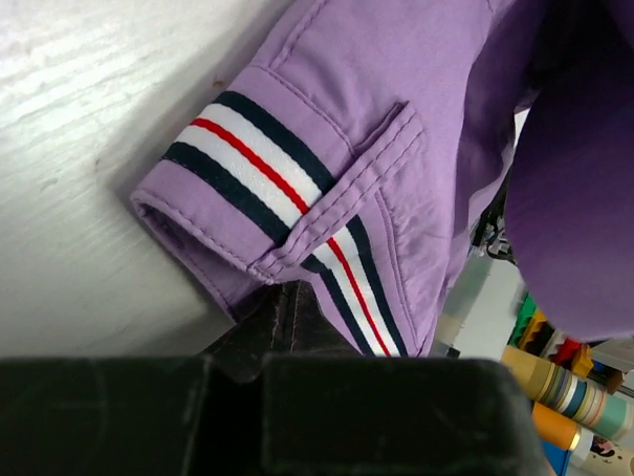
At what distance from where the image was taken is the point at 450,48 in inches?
4.32

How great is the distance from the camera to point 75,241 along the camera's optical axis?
0.249ft

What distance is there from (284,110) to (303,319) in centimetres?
5.0

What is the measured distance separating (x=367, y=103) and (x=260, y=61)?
0.026 m

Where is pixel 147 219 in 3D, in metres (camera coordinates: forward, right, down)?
(0.083, -0.034, -0.004)

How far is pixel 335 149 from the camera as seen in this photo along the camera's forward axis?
0.094 meters

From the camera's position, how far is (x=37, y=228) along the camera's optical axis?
69 mm

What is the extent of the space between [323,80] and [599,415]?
2.558 metres

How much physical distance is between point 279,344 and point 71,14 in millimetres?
69

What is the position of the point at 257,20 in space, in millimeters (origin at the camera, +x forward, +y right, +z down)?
(94, -14, -50)

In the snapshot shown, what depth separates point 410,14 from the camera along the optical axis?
0.325 feet

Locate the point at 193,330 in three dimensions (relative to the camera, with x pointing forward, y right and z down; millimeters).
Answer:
(117, -36, 27)

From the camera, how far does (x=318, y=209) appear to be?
0.096 meters

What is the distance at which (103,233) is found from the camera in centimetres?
8.0

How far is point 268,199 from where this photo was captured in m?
0.090

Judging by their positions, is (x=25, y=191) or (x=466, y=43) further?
(x=466, y=43)

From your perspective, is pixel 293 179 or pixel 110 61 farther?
pixel 293 179

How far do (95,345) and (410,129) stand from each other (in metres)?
0.089

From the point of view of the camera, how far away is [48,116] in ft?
0.210

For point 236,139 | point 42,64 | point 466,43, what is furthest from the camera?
point 466,43

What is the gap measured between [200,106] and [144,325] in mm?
54

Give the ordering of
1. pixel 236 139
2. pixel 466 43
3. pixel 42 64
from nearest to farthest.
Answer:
pixel 42 64, pixel 236 139, pixel 466 43
